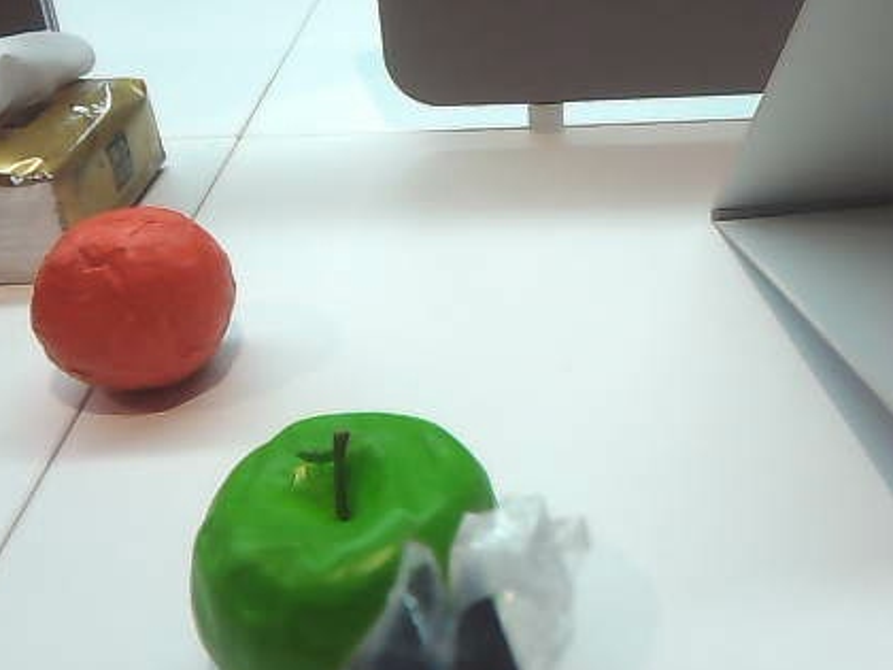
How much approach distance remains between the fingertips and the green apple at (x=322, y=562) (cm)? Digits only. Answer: 9.2
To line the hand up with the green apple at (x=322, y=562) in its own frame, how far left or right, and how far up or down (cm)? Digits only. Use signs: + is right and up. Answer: [-4.1, -9.7]
